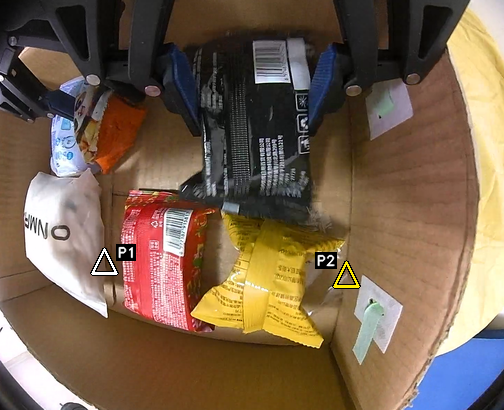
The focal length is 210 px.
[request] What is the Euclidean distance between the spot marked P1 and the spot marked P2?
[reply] 7.9 in
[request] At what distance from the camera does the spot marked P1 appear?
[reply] 6.0 in
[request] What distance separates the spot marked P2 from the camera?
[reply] 5.5 in
